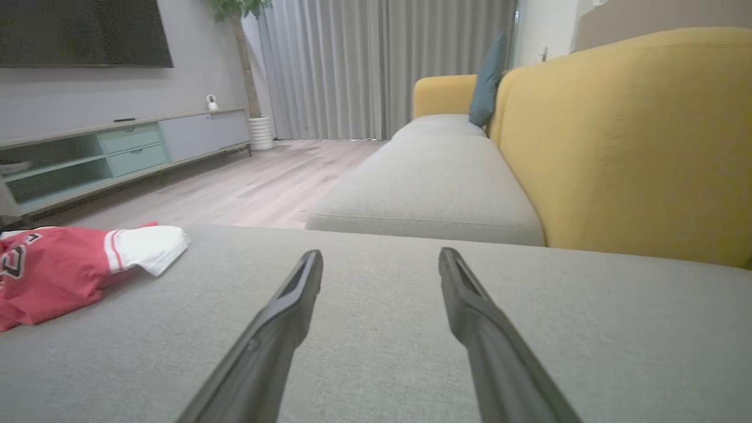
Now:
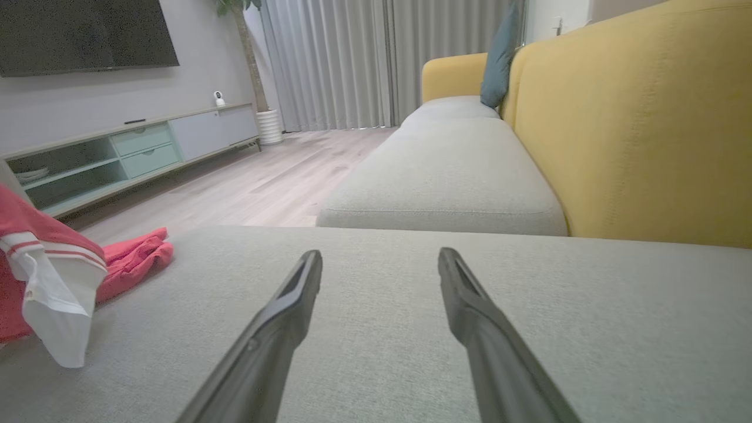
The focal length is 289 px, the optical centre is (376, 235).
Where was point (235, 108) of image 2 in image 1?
[227, 112]
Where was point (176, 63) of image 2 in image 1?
[170, 65]
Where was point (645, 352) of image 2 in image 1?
[607, 347]
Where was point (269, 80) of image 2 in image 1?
[263, 88]
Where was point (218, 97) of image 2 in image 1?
[211, 101]
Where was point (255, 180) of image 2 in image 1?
[244, 185]
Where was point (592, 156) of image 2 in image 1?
[568, 174]
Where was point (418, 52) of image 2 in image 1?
[410, 71]
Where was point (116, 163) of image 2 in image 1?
[102, 160]
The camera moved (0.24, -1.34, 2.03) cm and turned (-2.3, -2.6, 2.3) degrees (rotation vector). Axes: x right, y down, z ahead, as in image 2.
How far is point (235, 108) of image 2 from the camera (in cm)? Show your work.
Same point in image 1: (227, 112)
Lens distortion: small
Without the rotation = (227, 112) rotated by (2.3, 2.6, -2.3) degrees = (236, 107)
Disparity in x = 236 - 235 = 1 px, too small to triangulate
Depth ≈ 273.9 cm
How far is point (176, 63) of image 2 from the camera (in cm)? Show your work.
Same point in image 1: (170, 65)
Lens distortion: small
Without the rotation = (170, 65) rotated by (2.3, 2.6, -2.3) degrees = (178, 63)
Disparity in x = 178 - 176 = 2 px, too small to triangulate
Depth ≈ 241.5 cm
